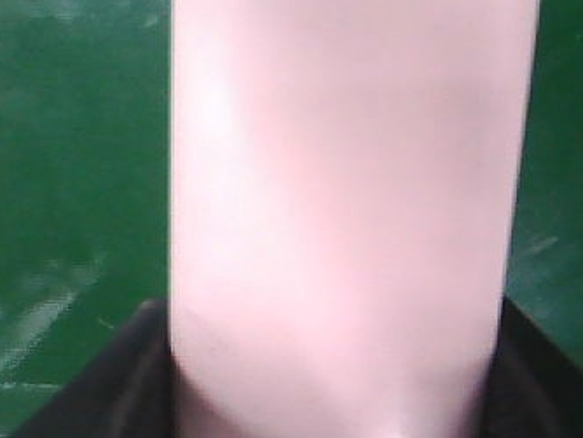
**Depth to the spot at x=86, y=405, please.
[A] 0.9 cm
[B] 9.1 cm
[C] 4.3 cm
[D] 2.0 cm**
[B]

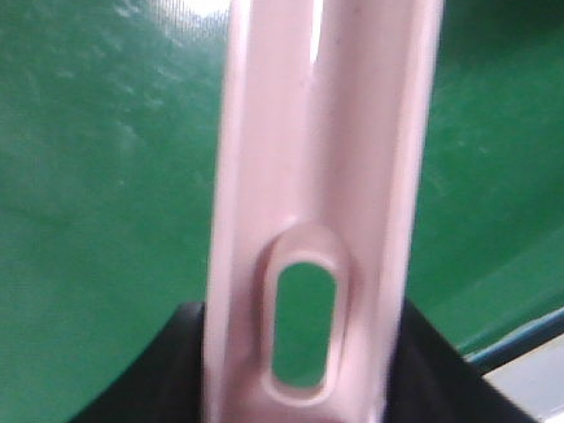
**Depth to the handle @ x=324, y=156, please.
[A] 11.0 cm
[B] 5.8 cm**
[A]

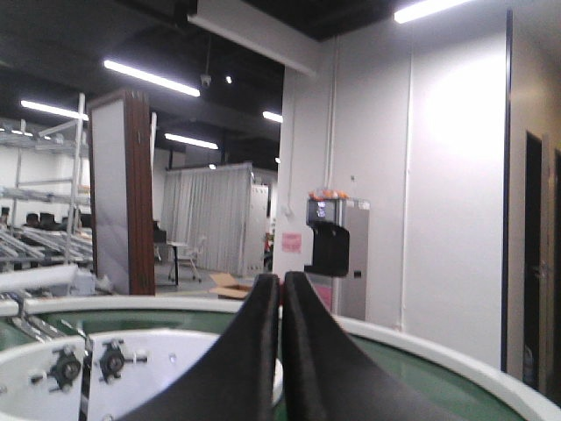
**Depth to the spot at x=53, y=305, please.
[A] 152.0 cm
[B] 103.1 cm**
[A]

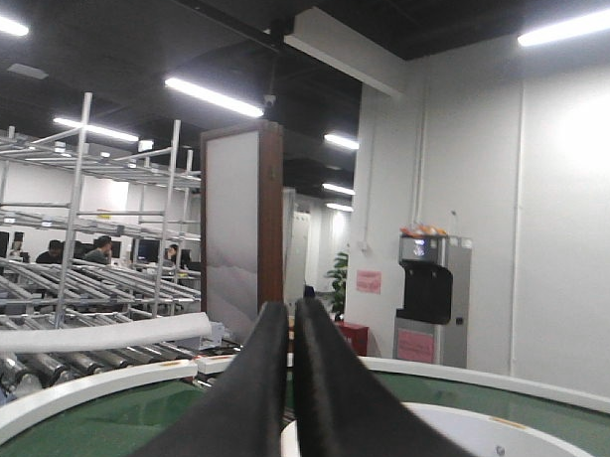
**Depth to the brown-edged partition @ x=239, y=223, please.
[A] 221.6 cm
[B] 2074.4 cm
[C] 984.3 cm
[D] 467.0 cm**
[A]

